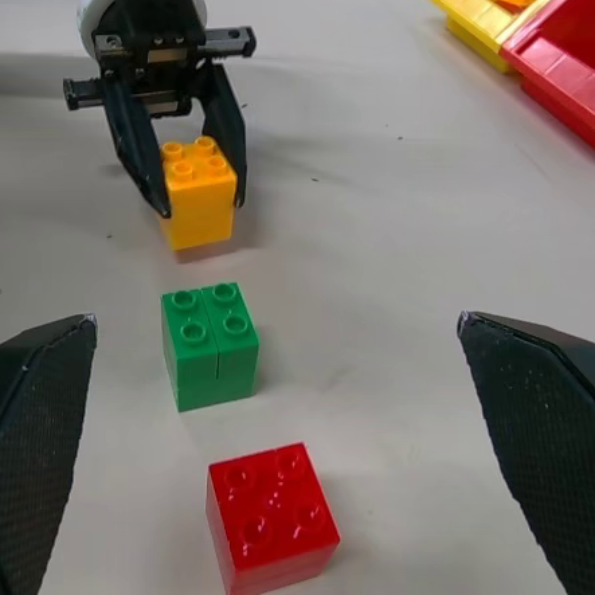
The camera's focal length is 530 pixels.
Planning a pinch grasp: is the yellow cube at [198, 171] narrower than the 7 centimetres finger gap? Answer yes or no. Yes.
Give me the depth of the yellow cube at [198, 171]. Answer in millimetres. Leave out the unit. 232
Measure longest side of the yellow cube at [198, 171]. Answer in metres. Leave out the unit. 0.050
